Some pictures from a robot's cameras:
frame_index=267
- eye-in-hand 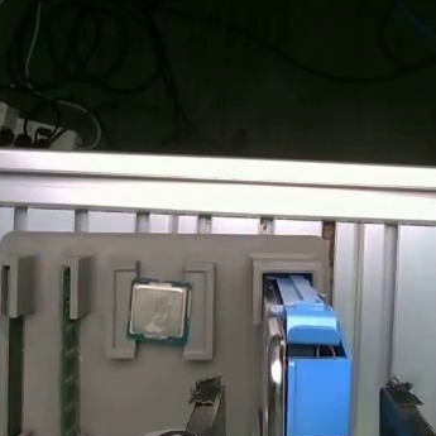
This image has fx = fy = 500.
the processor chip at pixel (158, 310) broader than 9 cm No.
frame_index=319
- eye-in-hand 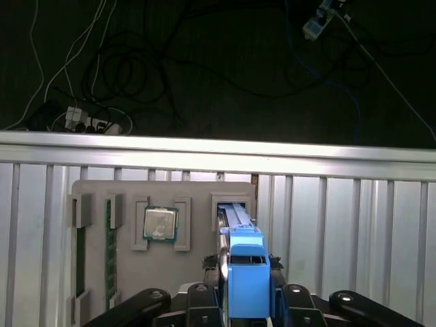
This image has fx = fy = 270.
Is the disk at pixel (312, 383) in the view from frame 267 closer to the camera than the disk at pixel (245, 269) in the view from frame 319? No.
